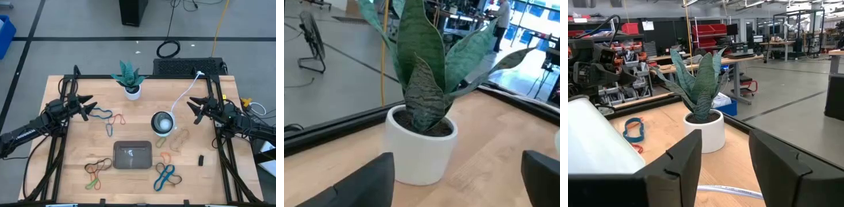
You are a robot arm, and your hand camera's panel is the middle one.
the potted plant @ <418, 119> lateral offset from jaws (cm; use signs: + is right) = -2.9
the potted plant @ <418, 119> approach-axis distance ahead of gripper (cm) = 20.0
